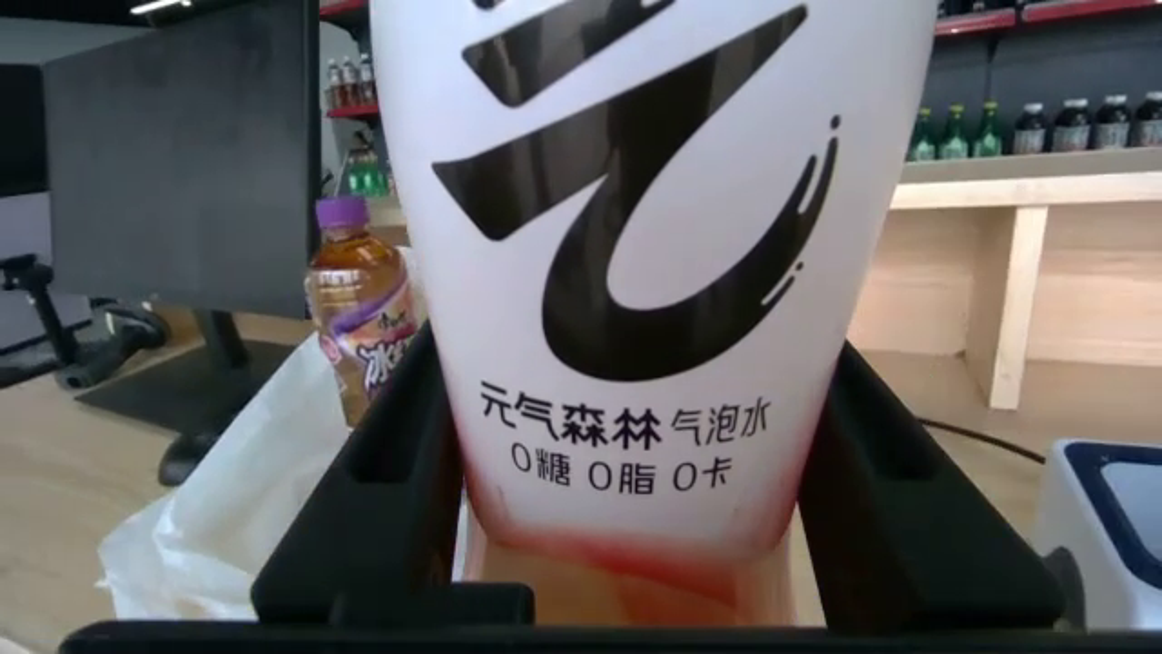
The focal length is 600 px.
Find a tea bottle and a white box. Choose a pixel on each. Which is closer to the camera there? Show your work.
Tea bottle: at (356, 298), depth ≈ 35.8 cm
White box: at (1108, 527), depth ≈ 25.6 cm
Depths: 25.6 < 35.8
Answer: white box
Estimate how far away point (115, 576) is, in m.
0.305
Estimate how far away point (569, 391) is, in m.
0.072
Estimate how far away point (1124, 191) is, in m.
0.390
